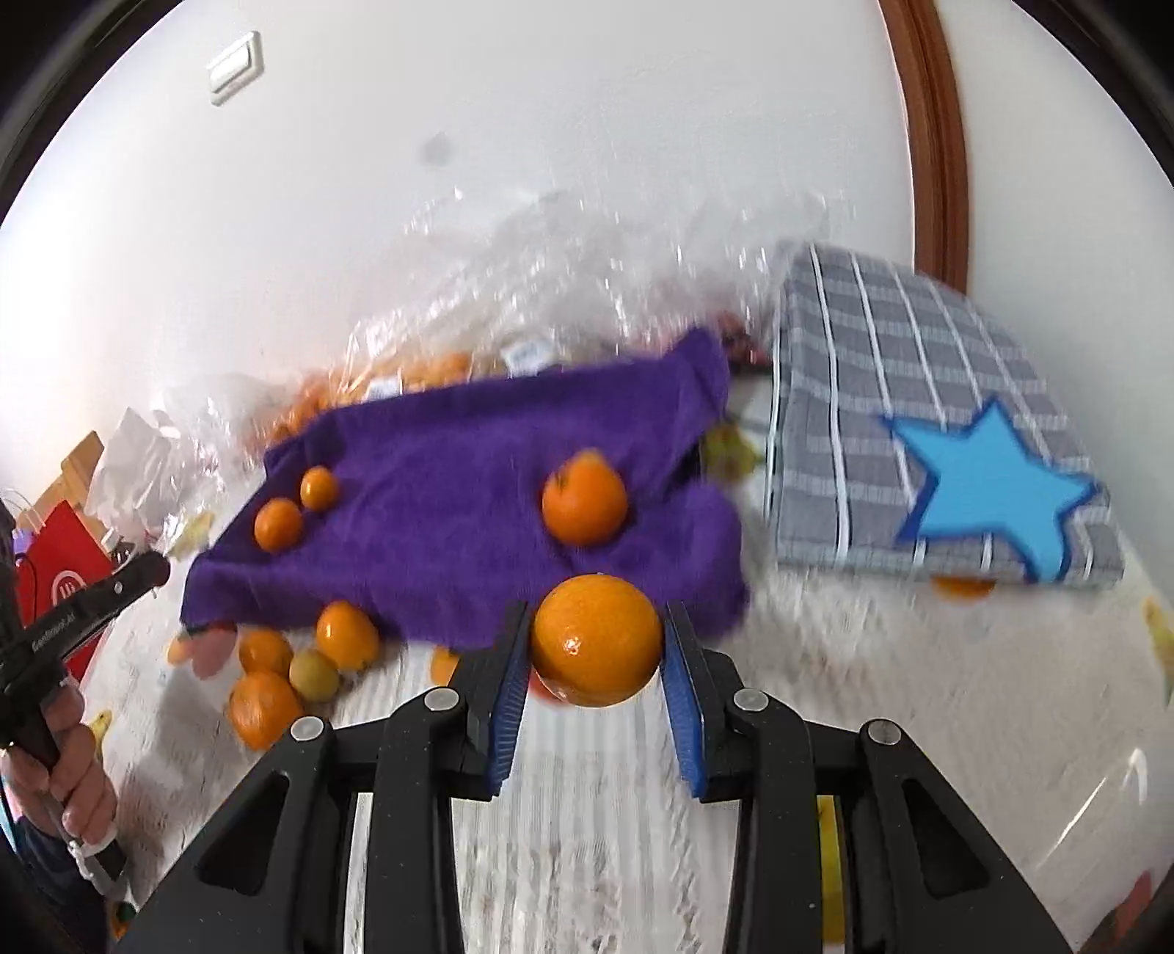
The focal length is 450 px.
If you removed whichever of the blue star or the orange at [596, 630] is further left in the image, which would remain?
the blue star
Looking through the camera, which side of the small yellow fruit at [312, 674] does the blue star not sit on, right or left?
left
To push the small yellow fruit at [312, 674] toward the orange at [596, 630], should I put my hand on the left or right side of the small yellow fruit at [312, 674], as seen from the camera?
left
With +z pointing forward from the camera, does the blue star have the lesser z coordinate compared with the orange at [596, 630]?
no
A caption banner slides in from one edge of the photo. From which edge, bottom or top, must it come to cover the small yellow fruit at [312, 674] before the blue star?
bottom
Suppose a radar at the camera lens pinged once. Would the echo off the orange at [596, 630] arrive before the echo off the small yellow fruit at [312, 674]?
yes
